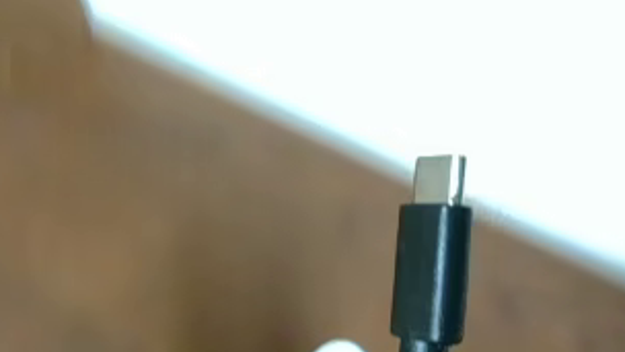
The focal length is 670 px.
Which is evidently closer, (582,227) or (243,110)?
(582,227)

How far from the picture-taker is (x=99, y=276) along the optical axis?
2.414ft

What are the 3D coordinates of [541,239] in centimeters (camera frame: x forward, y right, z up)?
(70.4, 25.1, -6.9)

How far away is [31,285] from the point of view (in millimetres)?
736

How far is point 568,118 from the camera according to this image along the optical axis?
0.584 meters

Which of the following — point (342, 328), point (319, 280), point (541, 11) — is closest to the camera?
point (541, 11)

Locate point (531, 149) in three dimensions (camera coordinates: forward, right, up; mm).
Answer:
(634, 214, 26)

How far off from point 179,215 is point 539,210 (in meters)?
0.405

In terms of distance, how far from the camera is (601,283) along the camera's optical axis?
67.9cm

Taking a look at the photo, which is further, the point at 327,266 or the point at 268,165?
the point at 268,165

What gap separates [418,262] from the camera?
0.325 feet

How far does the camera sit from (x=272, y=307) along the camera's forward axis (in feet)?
2.269

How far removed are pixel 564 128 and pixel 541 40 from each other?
88 millimetres

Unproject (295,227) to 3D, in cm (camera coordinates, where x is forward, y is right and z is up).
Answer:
(76.6, -1.8, -5.9)

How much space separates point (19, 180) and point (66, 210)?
0.087 meters

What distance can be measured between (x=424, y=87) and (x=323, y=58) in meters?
0.128

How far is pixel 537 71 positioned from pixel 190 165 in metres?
0.448

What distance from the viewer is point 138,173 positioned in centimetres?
84.7

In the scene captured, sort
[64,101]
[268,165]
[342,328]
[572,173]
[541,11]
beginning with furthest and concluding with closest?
[64,101] > [268,165] > [342,328] > [572,173] > [541,11]

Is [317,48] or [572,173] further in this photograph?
[317,48]

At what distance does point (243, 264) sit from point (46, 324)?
7.99 inches

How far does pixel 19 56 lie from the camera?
3.210 feet

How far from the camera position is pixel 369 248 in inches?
29.06
